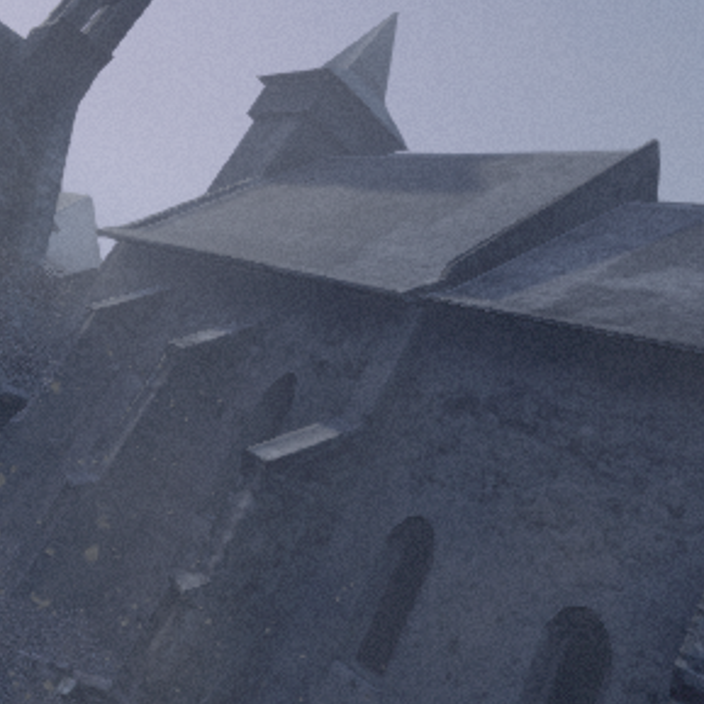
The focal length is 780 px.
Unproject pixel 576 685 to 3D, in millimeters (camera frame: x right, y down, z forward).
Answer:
(2561, 3597, 9420)

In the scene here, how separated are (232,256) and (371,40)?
14.5 meters

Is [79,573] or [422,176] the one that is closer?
[79,573]

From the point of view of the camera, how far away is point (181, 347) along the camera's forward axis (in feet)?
51.0

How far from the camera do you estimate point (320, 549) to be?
12.7 m

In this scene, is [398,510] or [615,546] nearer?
[615,546]

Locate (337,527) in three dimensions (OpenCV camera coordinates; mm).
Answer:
(-133, 2510, 12774)

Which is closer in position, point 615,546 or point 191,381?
point 615,546

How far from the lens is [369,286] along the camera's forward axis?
44.8 ft

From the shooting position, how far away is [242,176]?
85.8 feet

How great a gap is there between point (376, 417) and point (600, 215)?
667cm

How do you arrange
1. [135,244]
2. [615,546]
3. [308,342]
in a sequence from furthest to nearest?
[135,244], [308,342], [615,546]

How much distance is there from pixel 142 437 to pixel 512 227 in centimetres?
777

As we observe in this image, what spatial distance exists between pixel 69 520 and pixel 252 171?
14.0m

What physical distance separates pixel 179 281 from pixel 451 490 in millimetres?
10503

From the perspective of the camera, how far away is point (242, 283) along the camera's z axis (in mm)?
17504

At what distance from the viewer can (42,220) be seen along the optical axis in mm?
14113

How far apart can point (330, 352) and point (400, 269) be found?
194 centimetres

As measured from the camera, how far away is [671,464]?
9352 millimetres

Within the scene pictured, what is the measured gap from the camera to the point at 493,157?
20048mm

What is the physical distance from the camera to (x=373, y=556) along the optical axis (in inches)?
473

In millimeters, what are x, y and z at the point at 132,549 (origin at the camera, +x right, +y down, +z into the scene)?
(-3769, 3282, 15546)

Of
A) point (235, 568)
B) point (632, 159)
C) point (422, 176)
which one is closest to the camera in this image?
point (235, 568)
